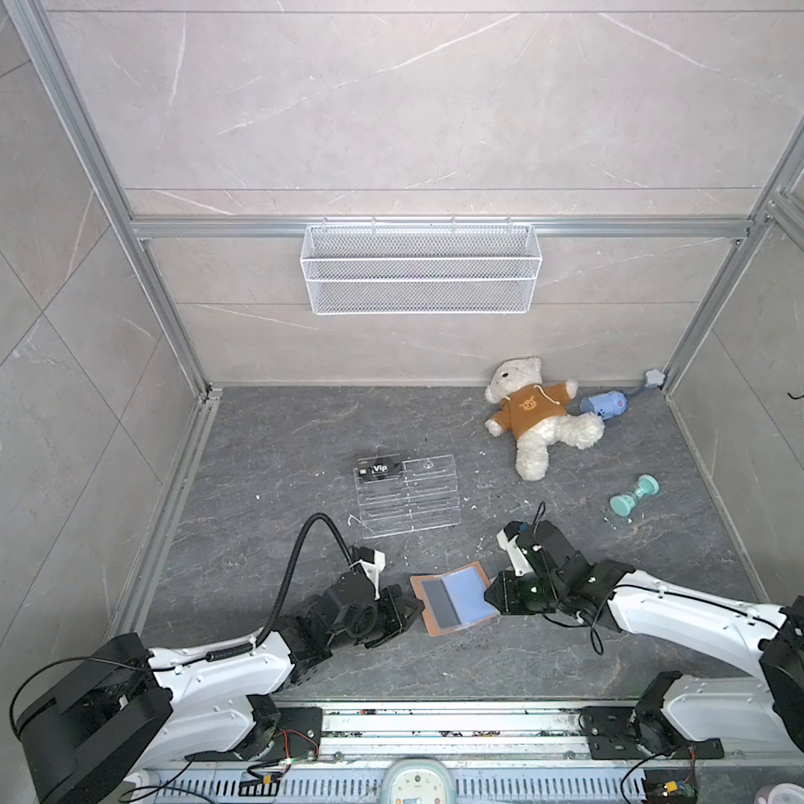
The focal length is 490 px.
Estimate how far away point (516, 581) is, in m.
0.777
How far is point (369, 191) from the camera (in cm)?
89.7
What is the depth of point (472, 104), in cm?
79.0
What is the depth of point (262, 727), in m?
0.652
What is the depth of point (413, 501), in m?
0.972
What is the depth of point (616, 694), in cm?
79.5
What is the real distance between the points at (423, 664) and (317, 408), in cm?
63.0
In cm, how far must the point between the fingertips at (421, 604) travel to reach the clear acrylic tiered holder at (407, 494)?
22.0
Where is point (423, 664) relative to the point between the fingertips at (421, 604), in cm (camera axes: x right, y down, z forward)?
0.3, 9.9, -0.8
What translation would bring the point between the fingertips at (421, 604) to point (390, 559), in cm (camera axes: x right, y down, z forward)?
-5.6, -4.7, 10.9
